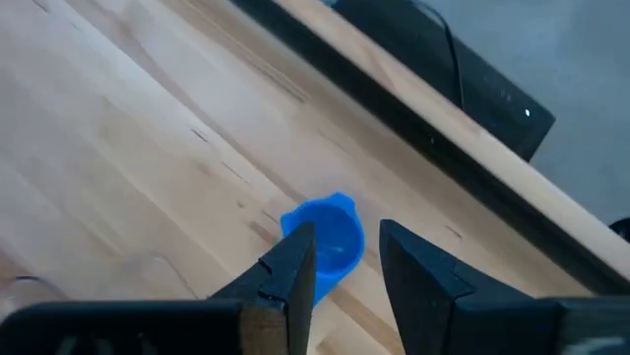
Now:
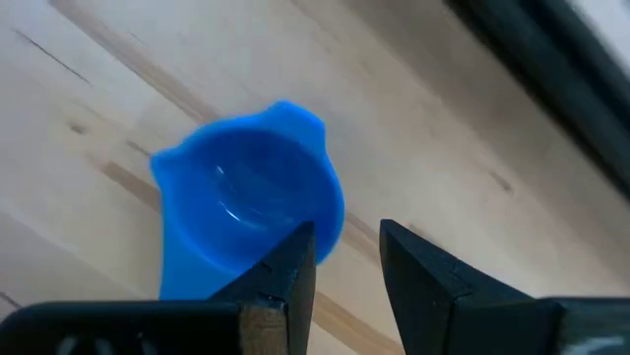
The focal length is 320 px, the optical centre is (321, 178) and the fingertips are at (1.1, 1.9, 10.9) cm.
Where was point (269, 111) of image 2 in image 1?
[330, 196]
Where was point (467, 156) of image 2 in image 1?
[432, 217]
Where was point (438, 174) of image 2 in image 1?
[417, 227]
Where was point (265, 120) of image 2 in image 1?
[330, 200]
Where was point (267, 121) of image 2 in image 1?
[331, 200]
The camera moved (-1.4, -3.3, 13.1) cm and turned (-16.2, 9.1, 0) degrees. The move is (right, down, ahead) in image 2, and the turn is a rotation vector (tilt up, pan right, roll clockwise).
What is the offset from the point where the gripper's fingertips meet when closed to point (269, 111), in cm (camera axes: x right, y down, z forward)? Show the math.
Match in image 1: (330, 196)
Lens distortion: small
Without the rotation = (330, 196) rotated by (16.2, -9.1, 0) degrees = (278, 104)
Shift in x = 278 - 269 = 9 px, too small to triangulate
Depth ≈ 9.4 cm
Right of the camera = (x - centre x) * depth / focal length = (269 - 321) * 9.4 / 320 = -1.5 cm
Down from the camera = (y - centre y) * depth / focal length = (111 - 178) * 9.4 / 320 = -2.0 cm
From the fingertips = (right, down, depth) - fingertips = (-1.5, -2.0, 9.4) - (1.1, 1.9, 10.9) = (-2.6, -3.9, -1.5) cm
If I closed now, would that point be between the fingertips? no
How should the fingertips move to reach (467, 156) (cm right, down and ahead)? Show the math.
Match in image 1: (432, 217)
Lens distortion: small
Without the rotation = (432, 217) rotated by (16.2, -9.1, 0) degrees = (378, 126)
Shift in x = 378 - 467 = -89 px
Pixels from centre = 378 - 321 = 57 px
Depth = (focal length * move right - pixels from centre * move ahead) / shift = (320 * (-1.4) - 57 * 13.1) / (-89) = (-448 - 746.7) / (-89) = -1194.7 / (-89) = 13.4 cm
Right of the camera = (x - centre x) * depth / focal length = (467 - 321) * 13.4 / 320 = 6.1 cm
Down from the camera = (y - centre y) * depth / focal length = (156 - 178) * 13.4 / 320 = -0.9 cm
From the fingertips = (right, down, depth) - fingertips = (6.1, -0.9, 13.4) - (1.1, 1.9, 10.9) = (5.0, -2.8, 2.5) cm
If I closed now, would that point be between the fingertips? no
